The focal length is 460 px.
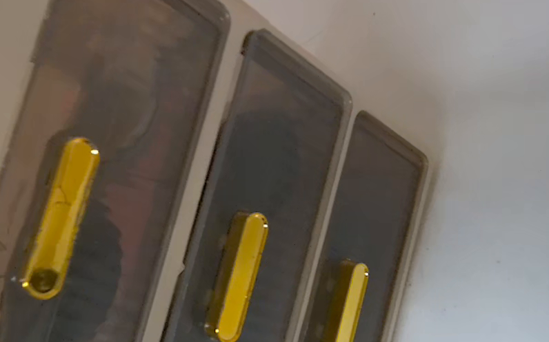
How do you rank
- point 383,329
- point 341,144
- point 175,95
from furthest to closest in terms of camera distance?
point 383,329, point 341,144, point 175,95

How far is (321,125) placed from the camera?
0.227 meters

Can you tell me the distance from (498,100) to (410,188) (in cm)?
6.0

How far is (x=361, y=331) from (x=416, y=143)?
0.114 metres

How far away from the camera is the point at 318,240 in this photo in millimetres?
223

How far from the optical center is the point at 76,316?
14.5 cm

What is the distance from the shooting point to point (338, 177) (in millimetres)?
235

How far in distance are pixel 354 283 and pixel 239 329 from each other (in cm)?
7.0

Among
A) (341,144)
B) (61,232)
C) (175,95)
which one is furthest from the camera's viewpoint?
(341,144)

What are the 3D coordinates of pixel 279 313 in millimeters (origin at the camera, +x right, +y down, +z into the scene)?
(2, 60, 209)

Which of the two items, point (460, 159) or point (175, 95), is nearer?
point (175, 95)

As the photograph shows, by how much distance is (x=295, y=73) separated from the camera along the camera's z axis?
0.706 feet

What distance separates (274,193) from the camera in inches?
8.17

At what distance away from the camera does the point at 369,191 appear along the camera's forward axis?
252 millimetres

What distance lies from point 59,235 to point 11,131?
0.111ft

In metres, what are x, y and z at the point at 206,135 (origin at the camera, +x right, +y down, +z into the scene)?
(-0.027, -0.013, 0.183)

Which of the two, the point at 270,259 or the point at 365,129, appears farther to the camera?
the point at 365,129

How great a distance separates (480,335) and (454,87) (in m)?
0.134

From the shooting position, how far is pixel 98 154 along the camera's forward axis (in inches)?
6.05

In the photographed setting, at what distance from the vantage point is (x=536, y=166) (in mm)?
256

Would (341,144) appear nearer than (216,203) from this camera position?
No

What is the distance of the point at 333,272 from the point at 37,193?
14.6 cm

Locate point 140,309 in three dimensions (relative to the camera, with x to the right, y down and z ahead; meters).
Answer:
(-0.049, 0.048, 0.162)
